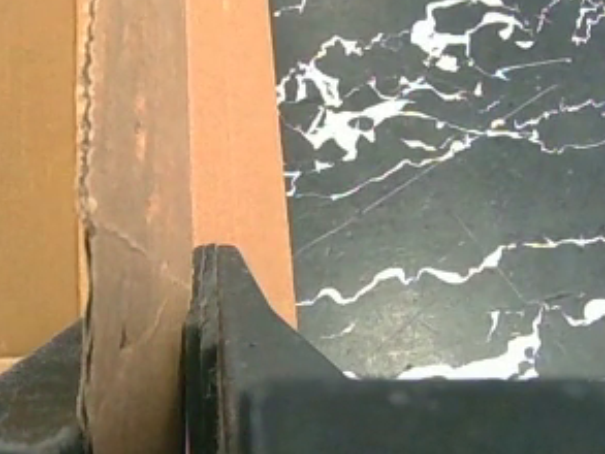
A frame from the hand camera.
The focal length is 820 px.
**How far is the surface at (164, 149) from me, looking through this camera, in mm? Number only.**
114

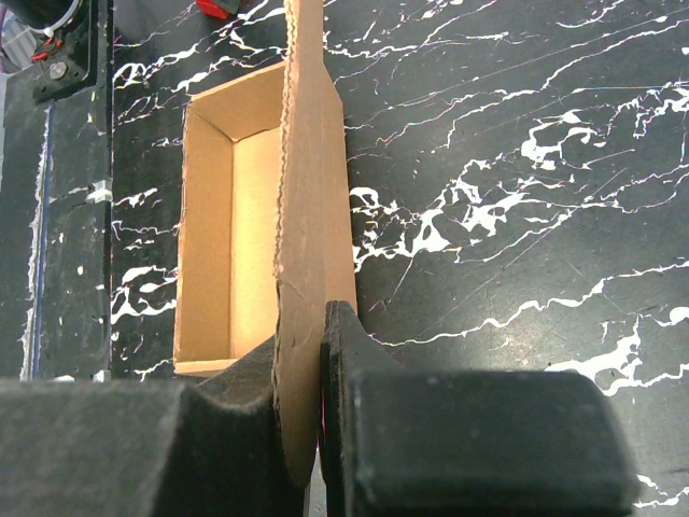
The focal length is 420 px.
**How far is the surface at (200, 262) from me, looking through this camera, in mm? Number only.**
263

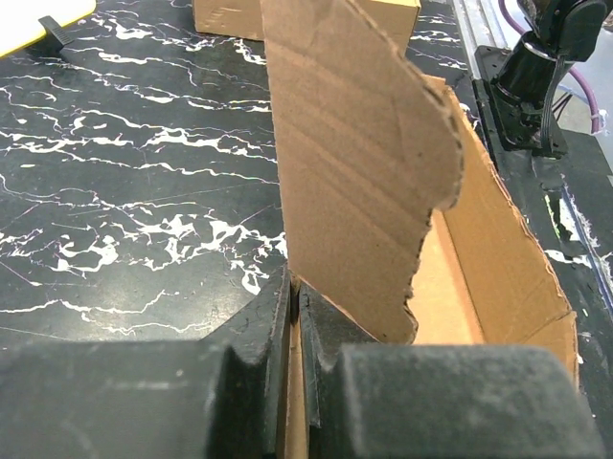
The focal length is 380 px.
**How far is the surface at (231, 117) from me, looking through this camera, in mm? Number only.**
370

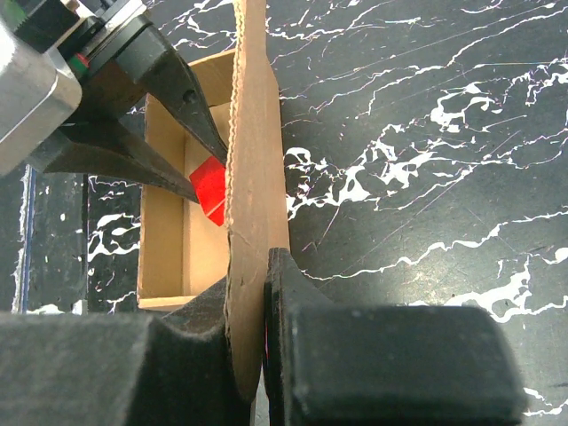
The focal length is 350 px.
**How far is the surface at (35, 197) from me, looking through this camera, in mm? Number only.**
355

